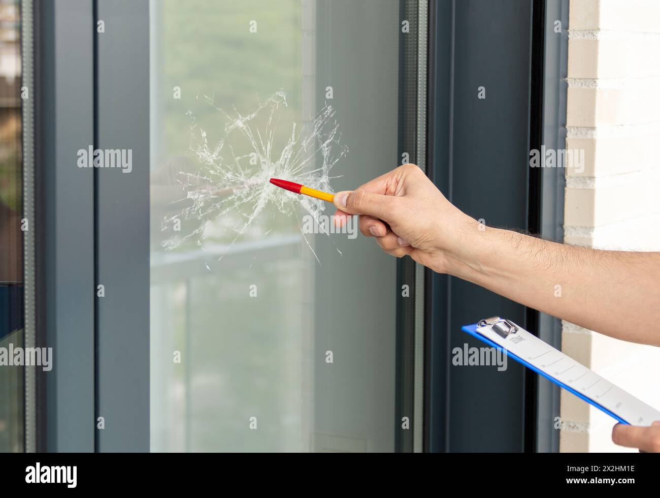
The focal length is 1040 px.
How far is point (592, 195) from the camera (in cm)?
129.4
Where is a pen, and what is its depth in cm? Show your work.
Position in the image: (302, 189)
Endpoints: (270, 180), (333, 198)
Apparent size = sqrt((333 - 270)**2 + (198 - 180)**2) = 66 px
Actual size ~ 7.0 cm
Distance = focal length * actual size / apparent size = 1040 * 7.0 / 66 = 110.3 cm
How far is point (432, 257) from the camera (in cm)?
119.2
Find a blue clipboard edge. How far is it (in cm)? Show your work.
Position in the image: (543, 374)
Endpoints: (461, 328), (629, 424)
Apparent size = sqrt((629 - 461)**2 + (424 - 328)**2) = 193 px
Actual size ~ 20.0 cm
Distance = focal length * actual size / apparent size = 1040 * 20.0 / 193 = 107.8 cm
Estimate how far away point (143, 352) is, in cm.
108.0
